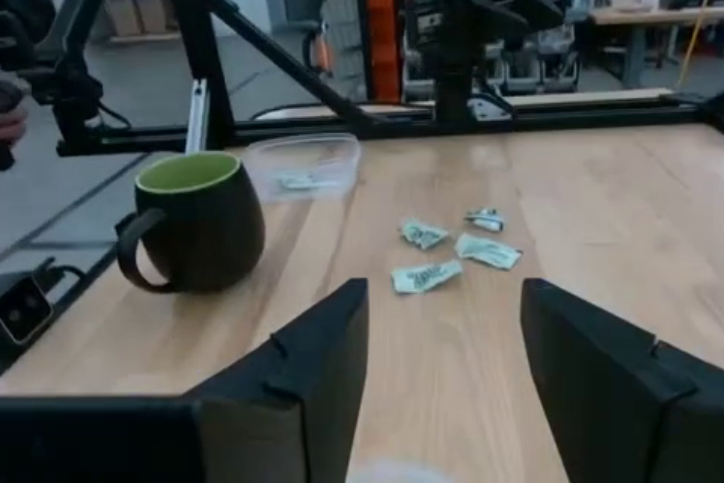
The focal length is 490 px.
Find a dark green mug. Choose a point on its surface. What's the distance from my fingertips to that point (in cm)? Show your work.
Where the fingertips would meet: pixel (443, 296), depth ≈ 10.9 cm
Dark green mug: pixel (193, 224), depth ≈ 38.5 cm
Forward = object depth − fingertip depth = 38.5 − 10.9 = 27.6 cm
Right of the fingertips ≈ -17.0 cm
Down from the fingertips ≈ -1.0 cm
Distance = √(forward² + right² + down²) = √(27.6² + (-17.0)² + (-1.0)²) = 32.4 cm
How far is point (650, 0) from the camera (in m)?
2.237
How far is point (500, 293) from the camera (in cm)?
40.2
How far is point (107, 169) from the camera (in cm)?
310.4
